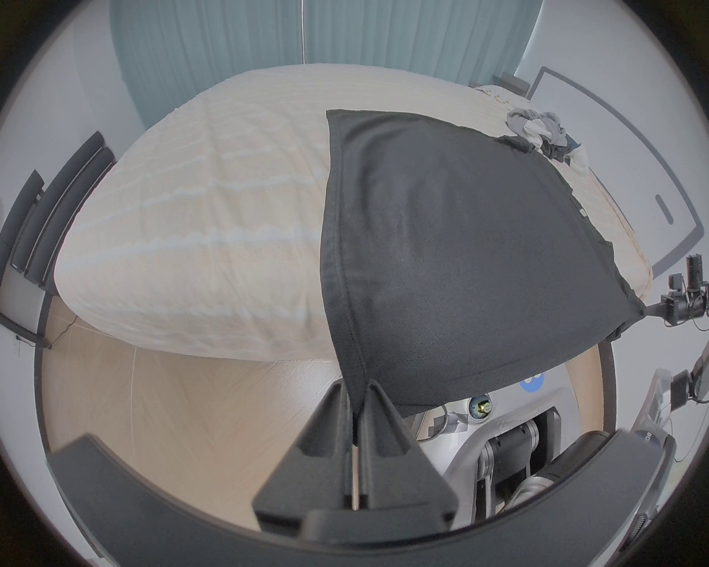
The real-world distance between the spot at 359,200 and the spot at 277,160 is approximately 0.130 meters.
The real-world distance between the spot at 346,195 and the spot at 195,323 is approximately 0.208 meters.
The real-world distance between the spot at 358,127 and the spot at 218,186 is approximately 0.221 meters.
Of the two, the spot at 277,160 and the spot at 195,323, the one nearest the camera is the spot at 195,323.
